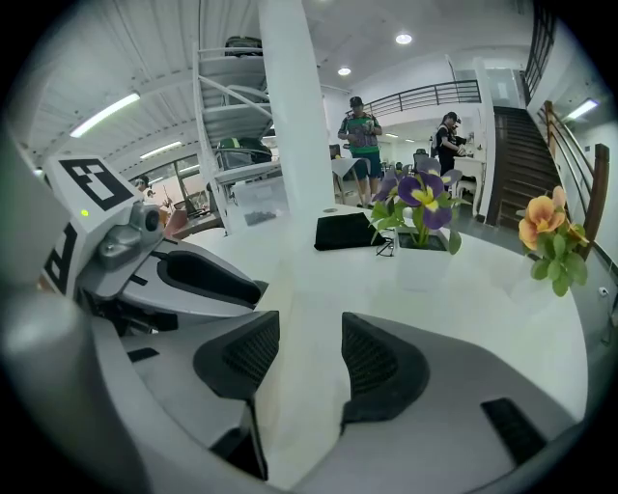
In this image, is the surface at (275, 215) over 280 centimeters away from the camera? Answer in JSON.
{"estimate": false}
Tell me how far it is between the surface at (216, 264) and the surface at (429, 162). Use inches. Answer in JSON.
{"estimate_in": 10.0}
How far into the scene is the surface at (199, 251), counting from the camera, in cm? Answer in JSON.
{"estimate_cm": 12.7}
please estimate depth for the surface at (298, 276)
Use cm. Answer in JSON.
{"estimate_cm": 23.2}
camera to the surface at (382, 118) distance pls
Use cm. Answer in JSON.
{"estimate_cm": 418.7}
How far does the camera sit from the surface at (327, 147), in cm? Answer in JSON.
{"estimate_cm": 77.5}
